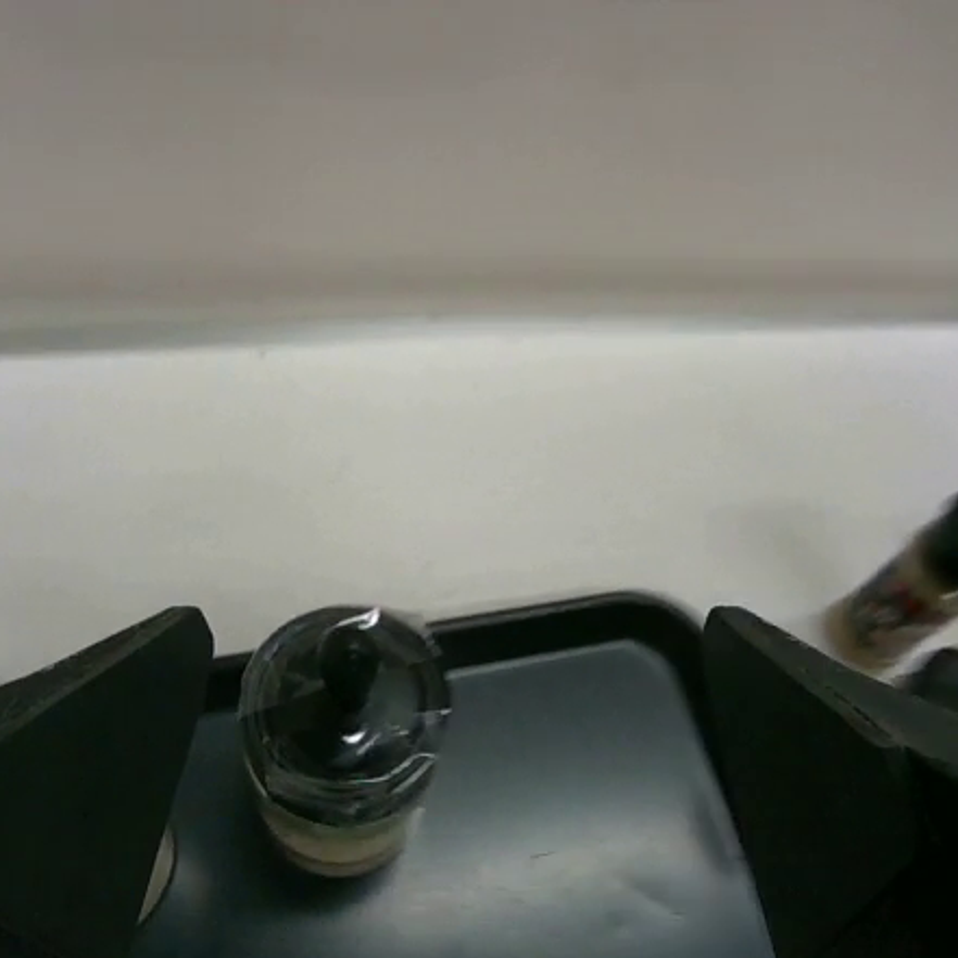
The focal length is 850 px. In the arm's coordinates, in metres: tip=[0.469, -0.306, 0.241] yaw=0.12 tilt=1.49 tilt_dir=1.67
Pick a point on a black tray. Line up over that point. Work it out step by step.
Black tray: at (565, 900)
Going straight down, the gripper lands at: (385, 827)
Offset right in the image ~ 0.079 m
Offset up in the image ~ 0.000 m
Image right, in the arm's axes = (cos(yaw), sin(yaw)) = (cos(0.12), sin(0.12)) = (0.993, 0.120)
Image up, in the arm's axes = (-sin(yaw), cos(yaw)) = (-0.120, 0.993)
Move = offset right * image right + offset up * image up = 0.079 * (0.993, 0.120) + 0.000 * (-0.120, 0.993) = (0.078, 0.009) m
New position = tip + move = (0.469, -0.306) + (0.078, 0.009) = (0.547, -0.297) m
Distance to move = sqrt(0.078**2 + 0.009**2) = 0.079 m
Lined up before the move (within 0.02 m)? 0.079 >= 0.02, so no
